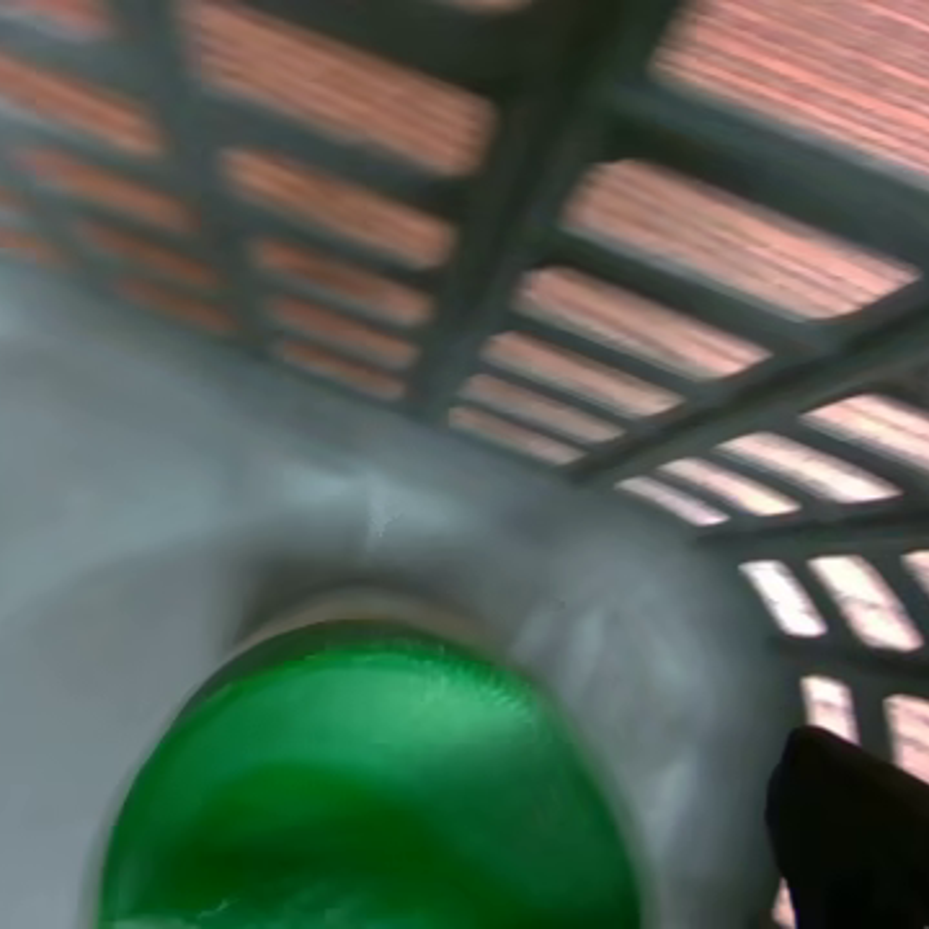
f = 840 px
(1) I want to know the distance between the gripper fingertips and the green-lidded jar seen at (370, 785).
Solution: 0.003m
